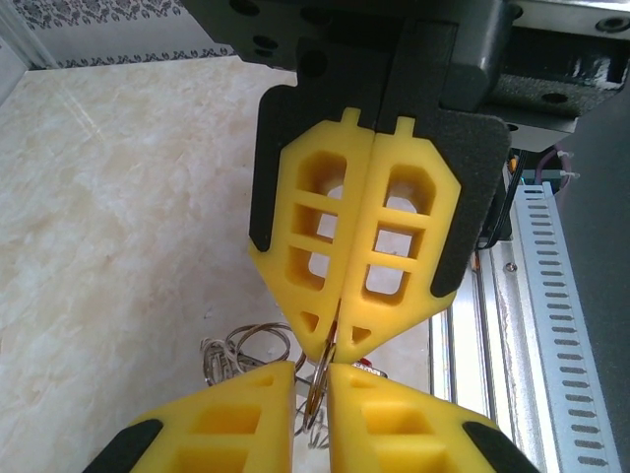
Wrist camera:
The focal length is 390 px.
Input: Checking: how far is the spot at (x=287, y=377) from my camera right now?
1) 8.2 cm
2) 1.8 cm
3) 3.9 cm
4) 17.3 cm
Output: 1
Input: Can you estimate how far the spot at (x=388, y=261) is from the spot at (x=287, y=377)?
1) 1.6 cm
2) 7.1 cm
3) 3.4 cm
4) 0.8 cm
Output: 3
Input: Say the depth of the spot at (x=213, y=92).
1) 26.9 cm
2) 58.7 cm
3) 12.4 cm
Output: 2
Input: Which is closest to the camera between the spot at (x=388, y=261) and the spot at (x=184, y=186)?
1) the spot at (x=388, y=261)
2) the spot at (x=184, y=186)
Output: 1
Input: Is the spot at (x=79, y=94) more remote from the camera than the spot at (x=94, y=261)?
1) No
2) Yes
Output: 2
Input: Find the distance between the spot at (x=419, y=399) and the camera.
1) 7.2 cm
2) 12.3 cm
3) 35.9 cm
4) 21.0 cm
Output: 1
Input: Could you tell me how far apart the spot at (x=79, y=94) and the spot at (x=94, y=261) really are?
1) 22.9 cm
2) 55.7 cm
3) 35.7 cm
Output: 3
